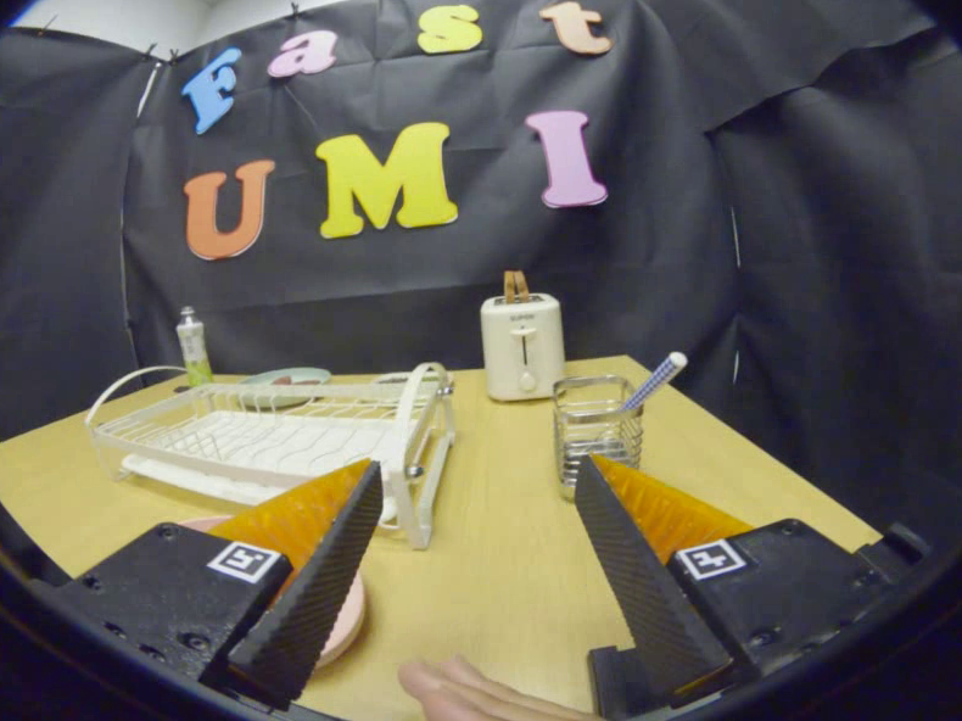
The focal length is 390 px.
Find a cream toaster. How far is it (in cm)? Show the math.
Position in the image: (521, 322)
Edges: (484, 349), (563, 342)
Size in the image = √((563 - 484)² + (349 - 342)²) = 79 px
Actual size ≈ 11.8 cm
Distance = focal length · actual size / size in the image = 390 · 11.8 / 79 = 58.3 cm
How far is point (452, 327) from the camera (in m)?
0.902
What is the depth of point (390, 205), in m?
0.889
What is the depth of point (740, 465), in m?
0.294
